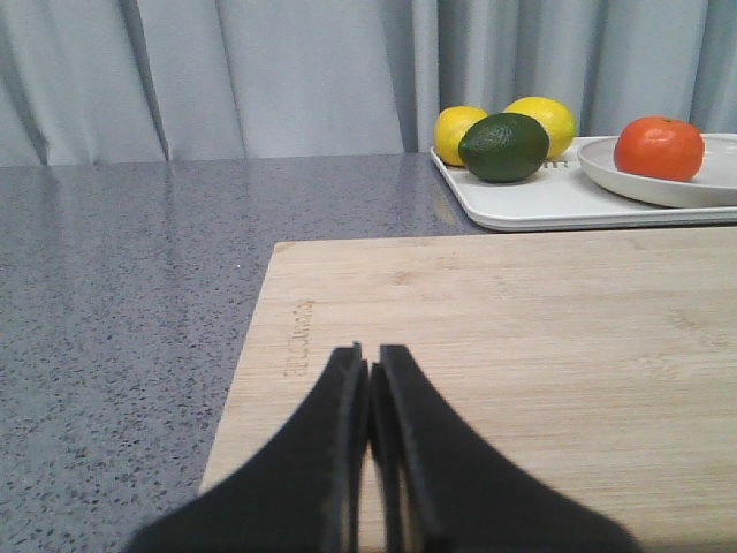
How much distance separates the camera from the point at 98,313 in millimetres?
332

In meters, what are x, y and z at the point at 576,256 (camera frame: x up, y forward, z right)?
(-0.003, 0.351, 0.128)

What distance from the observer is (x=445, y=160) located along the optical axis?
60.7 cm

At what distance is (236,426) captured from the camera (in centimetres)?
21.3

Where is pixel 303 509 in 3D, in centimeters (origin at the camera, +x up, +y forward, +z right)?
(-2.9, 6.3, -0.7)

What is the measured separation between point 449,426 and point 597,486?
12.6 cm

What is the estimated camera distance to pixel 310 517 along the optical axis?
0.06 meters

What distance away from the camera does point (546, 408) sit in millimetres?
219

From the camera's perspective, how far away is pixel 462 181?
56.0cm

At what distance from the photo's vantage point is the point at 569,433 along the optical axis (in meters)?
0.21

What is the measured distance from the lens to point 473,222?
0.46 m

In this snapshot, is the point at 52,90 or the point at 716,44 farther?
the point at 716,44

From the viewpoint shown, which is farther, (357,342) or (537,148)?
(537,148)

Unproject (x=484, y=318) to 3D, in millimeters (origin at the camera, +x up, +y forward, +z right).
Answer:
(-34, 282, 57)

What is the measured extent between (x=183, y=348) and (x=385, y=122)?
1.473ft

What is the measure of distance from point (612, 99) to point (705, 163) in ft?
0.57

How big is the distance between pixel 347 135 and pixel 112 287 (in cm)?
38.1

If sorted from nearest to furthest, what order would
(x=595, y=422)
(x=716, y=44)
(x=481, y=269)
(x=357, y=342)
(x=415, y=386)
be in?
(x=415, y=386) → (x=595, y=422) → (x=357, y=342) → (x=481, y=269) → (x=716, y=44)

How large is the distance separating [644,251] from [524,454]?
0.21 meters

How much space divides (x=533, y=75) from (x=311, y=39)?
0.28 meters

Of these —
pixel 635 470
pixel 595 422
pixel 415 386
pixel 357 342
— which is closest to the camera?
pixel 415 386

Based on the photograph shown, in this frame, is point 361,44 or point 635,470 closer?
point 635,470

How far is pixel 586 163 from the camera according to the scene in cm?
50.3
